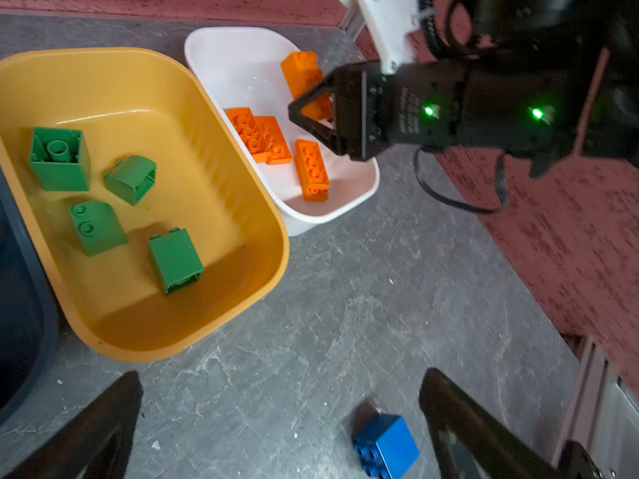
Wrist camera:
Prompt: In this photo, which way must the blue lego @ [386, 448] travel vertically to reach the green lego @ [178, 267]: up or down?
Response: up

Prompt: If the studded orange lego @ [299, 66] stays put, which way does the green lego @ [178, 267] go to reach it, right or left?
Response: right

Prompt: Taking the green lego @ [178, 267] as the fixed target, in which direction, right or left, must the blue lego @ [386, 448] travel within the frame?
Response: left

Prompt: Which vertical direction in the image should the gripper move in to line up with the studded orange lego @ [299, 66]?
Response: up

